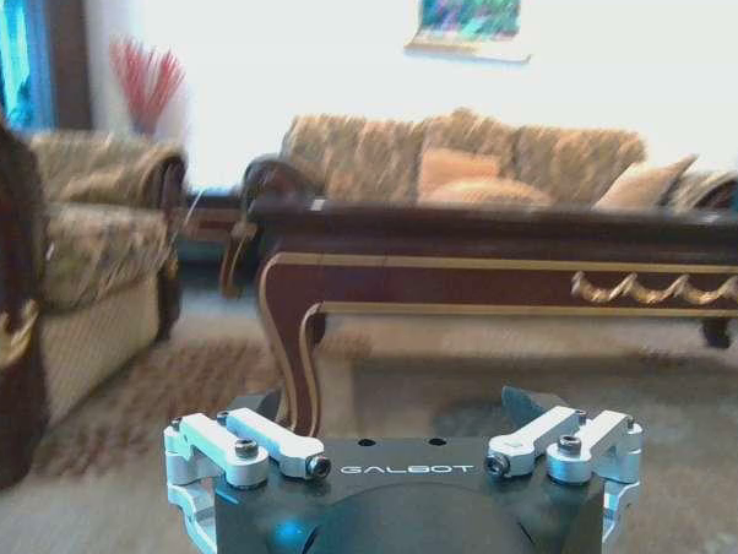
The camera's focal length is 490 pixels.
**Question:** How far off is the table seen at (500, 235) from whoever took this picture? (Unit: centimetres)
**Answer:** 91.4 centimetres.

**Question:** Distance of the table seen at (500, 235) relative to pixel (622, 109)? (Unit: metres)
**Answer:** 2.678 metres.

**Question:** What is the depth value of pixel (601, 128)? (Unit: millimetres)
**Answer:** 2783 millimetres.

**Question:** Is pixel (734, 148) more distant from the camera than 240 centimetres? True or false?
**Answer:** True.

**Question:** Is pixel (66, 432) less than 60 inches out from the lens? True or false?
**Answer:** True.

